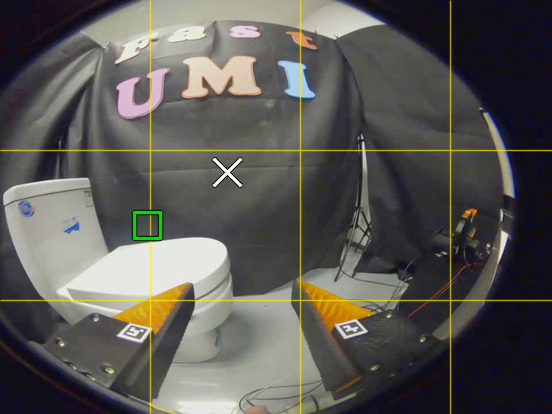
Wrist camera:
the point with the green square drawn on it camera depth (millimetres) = 710
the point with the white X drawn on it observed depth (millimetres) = 761
